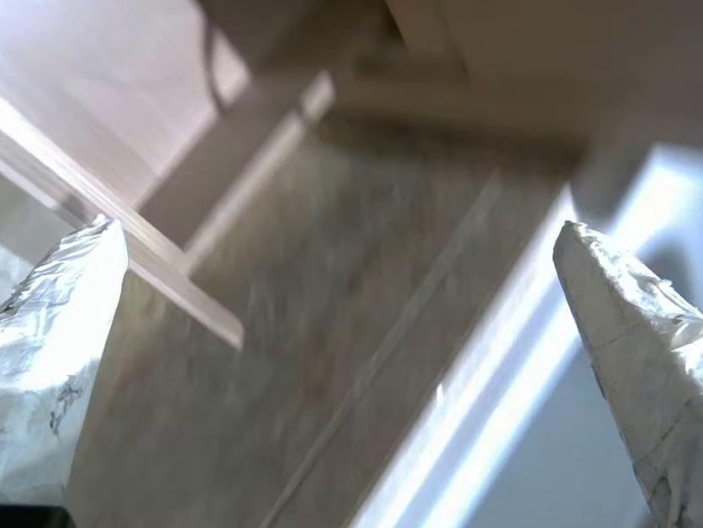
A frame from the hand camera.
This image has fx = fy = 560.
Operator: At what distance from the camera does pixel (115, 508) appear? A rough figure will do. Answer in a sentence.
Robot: Pixel (115, 508) has a depth from the camera of 52 cm.
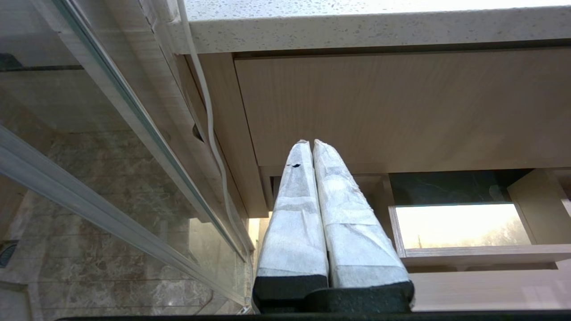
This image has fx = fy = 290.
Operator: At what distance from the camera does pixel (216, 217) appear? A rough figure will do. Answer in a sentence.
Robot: Pixel (216, 217) has a depth from the camera of 60 cm.
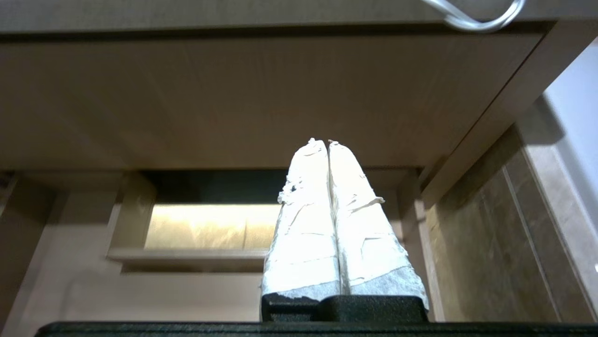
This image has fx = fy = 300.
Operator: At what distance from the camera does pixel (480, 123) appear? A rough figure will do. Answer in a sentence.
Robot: Pixel (480, 123) has a depth from the camera of 48 cm.
